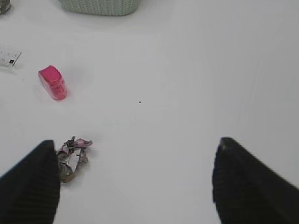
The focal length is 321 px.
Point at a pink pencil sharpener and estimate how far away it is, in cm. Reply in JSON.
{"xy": [51, 82], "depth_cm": 37.2}
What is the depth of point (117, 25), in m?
0.482
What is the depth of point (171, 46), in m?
0.458
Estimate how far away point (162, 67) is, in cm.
43.5
